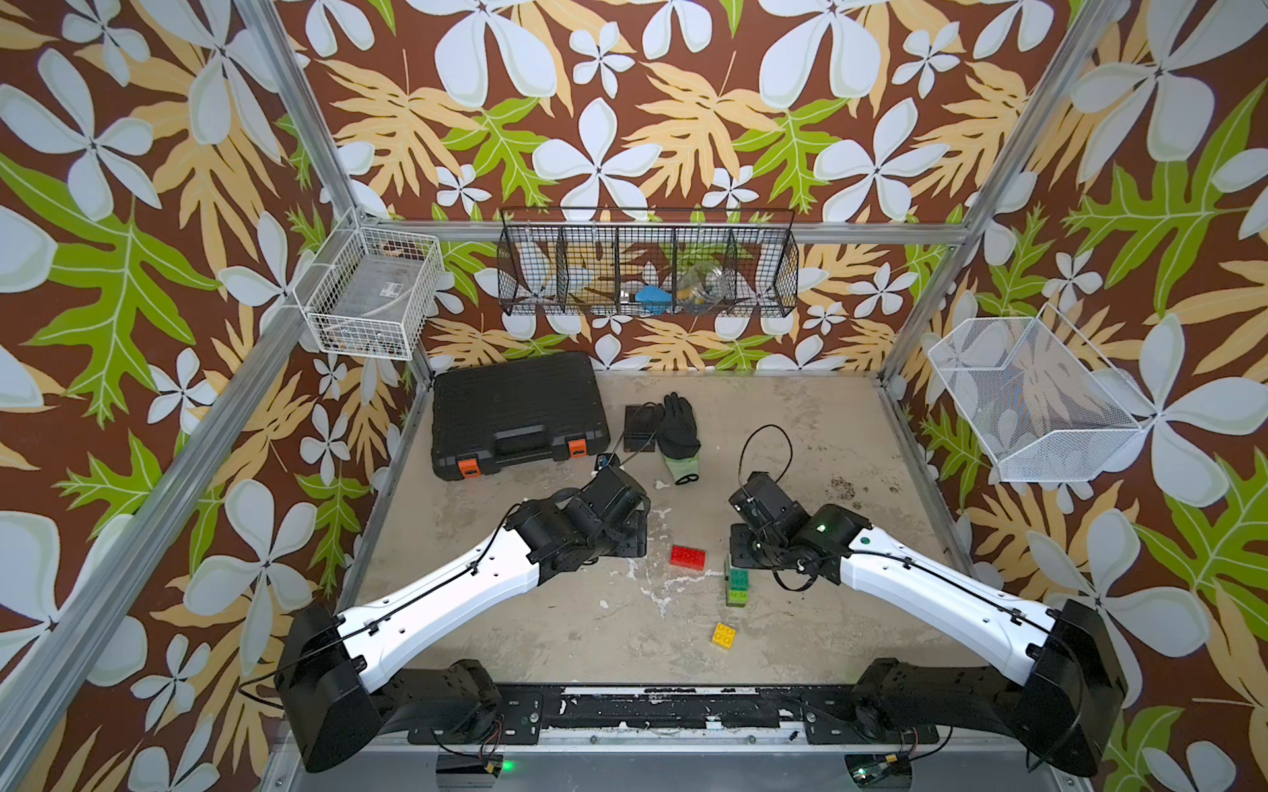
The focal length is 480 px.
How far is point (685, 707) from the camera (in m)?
0.770
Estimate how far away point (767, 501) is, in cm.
62.2
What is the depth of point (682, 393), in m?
1.189
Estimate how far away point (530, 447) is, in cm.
102.5
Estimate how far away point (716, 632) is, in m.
0.824
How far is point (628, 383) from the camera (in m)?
1.216
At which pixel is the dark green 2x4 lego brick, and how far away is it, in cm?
(740, 579), 84.5 cm
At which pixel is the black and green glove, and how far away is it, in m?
(678, 442), 1.079 m
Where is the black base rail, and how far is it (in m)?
(811, 720), 0.752 m
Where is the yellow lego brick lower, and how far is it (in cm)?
(725, 636), 81.9 cm
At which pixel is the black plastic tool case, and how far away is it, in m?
(524, 410), 1.085 m
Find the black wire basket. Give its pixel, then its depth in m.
(562, 263), 0.985 m
